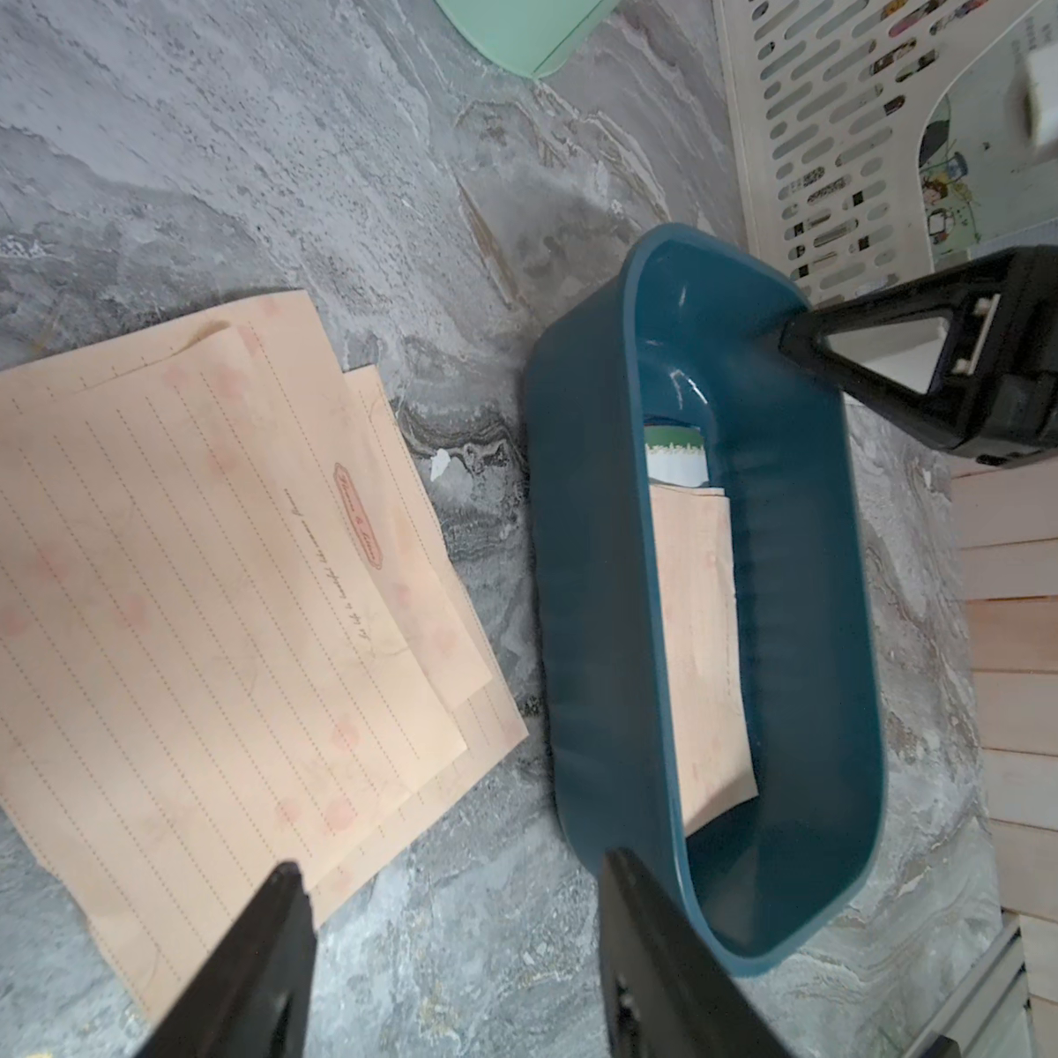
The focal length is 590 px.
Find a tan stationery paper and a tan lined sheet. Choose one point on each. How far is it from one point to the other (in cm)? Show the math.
Tan stationery paper: pixel (691, 512), depth: about 28.3 cm
Tan lined sheet: pixel (191, 711), depth: about 16.1 cm
Offset across the image: about 19.2 cm
Depth offset = 28.3 - 16.1 = 12.2 cm
Straight-line distance = sqrt(offset across the image^2 + depth offset^2) = sqrt(19.2^2 + 12.2^2) = 22.7 cm
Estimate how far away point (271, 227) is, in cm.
19.1
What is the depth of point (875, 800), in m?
0.252
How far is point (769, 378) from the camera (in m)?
0.286
